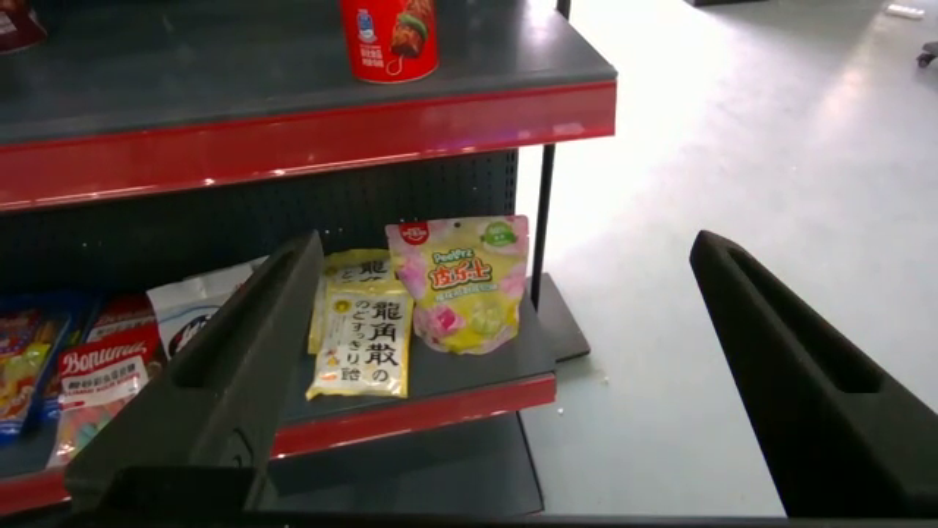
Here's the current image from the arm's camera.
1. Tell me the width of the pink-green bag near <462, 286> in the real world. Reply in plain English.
The pink-green bag near <462, 286> has a width of 15.1 cm.
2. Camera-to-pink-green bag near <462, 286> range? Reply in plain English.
The camera sees the pink-green bag near <462, 286> at a depth of 62.3 cm.
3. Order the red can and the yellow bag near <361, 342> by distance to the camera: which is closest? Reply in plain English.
In this photo, of the red can and the yellow bag near <361, 342>, the one closer to the camera is the red can.
